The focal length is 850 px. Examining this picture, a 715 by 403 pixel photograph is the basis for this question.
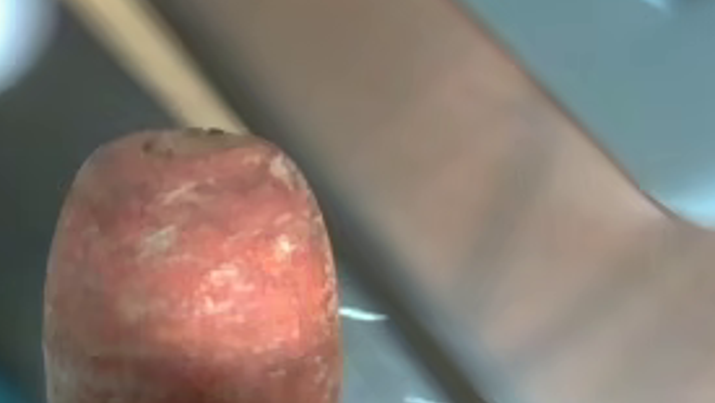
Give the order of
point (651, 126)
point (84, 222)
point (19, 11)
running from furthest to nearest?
point (651, 126) → point (19, 11) → point (84, 222)

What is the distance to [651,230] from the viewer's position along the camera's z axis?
10.98 inches

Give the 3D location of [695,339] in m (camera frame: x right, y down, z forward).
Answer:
(0.099, 0.041, 0.278)

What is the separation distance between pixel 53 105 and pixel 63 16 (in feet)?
0.089

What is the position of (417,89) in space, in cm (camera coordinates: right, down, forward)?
(1.7, -3.4, 26.5)

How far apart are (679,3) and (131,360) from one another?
0.608 feet

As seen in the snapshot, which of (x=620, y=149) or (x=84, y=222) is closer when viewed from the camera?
(x=84, y=222)

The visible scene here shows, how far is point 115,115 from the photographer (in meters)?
0.238

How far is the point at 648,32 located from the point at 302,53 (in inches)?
3.64

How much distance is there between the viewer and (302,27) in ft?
0.846

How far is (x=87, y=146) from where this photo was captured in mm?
235

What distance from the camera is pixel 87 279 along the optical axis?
0.071m

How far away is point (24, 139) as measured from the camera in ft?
0.756

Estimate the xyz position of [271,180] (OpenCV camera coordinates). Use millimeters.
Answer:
(-8, -2, 78)

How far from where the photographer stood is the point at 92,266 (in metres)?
0.071

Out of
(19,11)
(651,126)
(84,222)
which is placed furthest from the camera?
(651,126)

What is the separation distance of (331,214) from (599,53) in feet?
0.278

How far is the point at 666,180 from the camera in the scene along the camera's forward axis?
26.9cm

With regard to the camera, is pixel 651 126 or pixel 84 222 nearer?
pixel 84 222

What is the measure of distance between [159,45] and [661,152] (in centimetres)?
14.7

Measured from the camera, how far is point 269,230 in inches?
2.90

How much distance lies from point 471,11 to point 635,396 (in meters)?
0.125

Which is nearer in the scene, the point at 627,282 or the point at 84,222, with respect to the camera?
the point at 84,222
